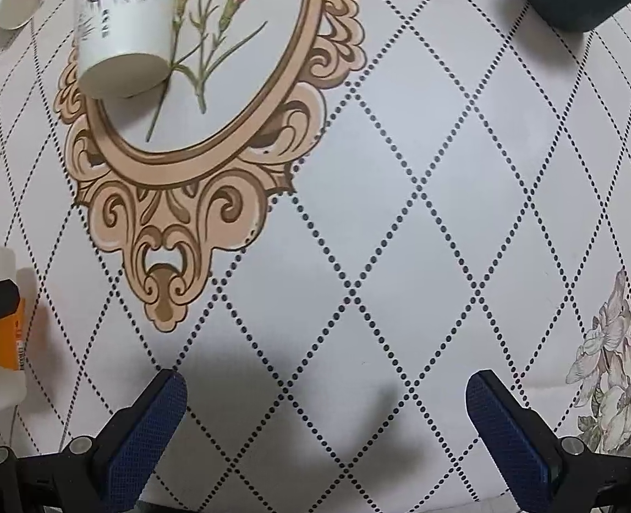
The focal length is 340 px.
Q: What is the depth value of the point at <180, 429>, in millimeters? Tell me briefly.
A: Close to 177 mm.
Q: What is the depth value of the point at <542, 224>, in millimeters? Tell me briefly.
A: Close to 168 mm.
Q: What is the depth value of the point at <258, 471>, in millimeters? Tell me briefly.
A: Close to 176 mm.
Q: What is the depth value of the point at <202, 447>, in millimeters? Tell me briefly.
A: Close to 177 mm.
